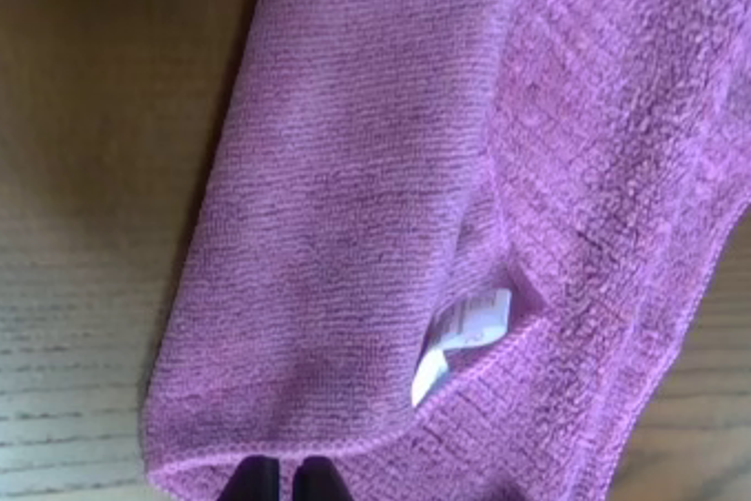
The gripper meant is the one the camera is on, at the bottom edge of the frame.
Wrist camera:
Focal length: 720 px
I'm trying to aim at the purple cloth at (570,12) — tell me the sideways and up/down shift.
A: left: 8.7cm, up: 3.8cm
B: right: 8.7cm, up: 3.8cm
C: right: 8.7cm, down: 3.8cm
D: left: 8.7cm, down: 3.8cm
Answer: B: right: 8.7cm, up: 3.8cm
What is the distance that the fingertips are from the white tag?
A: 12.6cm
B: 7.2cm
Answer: A: 12.6cm
